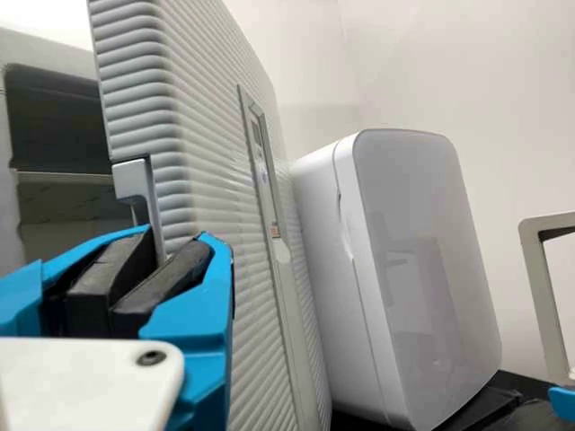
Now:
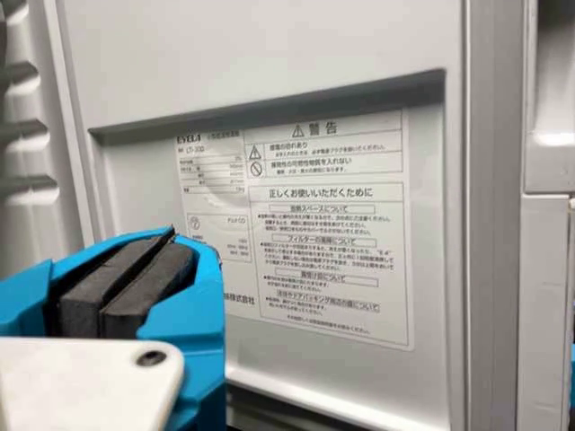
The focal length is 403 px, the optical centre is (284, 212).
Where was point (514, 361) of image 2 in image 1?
out of view
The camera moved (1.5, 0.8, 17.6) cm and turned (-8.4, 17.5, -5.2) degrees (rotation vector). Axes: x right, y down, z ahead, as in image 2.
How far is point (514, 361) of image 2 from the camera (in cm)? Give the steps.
Match in image 1: out of view, so can't triangulate
Depth ≈ 17.6 cm
